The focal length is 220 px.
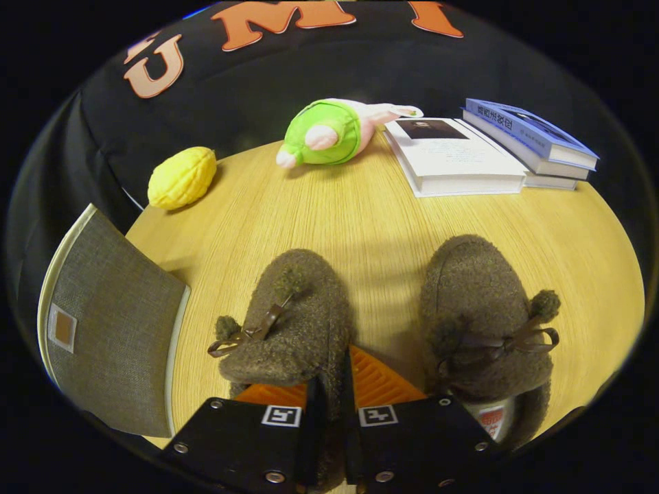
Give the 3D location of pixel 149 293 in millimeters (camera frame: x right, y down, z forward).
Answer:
(-198, 56, 183)

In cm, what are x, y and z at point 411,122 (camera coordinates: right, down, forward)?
(16.0, -28.5, 35.9)

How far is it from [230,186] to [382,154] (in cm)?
30.1

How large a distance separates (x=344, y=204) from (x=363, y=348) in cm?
19.8

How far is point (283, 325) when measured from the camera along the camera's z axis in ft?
0.400

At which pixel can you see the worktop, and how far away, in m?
(366, 205), 0.274 m

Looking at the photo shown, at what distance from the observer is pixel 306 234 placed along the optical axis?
268 mm

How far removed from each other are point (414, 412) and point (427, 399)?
0.41 inches

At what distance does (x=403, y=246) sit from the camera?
0.725 feet

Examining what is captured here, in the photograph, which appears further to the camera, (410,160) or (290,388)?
(410,160)

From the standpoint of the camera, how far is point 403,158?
0.285m

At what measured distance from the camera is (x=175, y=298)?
222 millimetres

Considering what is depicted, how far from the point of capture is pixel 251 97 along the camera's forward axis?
0.464m

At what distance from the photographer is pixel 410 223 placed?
0.782 feet

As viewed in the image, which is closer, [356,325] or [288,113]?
[356,325]

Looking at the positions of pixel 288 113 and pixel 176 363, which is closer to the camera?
pixel 176 363

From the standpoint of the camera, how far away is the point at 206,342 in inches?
7.65

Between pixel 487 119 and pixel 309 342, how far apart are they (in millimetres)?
463
